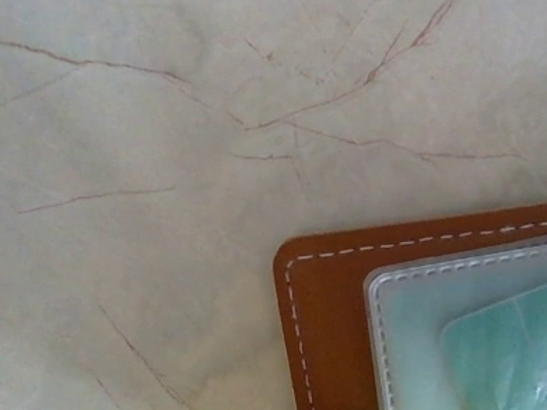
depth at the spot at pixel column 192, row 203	8.6 cm
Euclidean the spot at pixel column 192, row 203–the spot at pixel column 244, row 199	0.8 cm
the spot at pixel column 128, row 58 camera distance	8.3 cm
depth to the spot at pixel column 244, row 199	8.5 cm
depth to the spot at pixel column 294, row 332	8.6 cm
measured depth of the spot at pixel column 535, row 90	8.1 cm
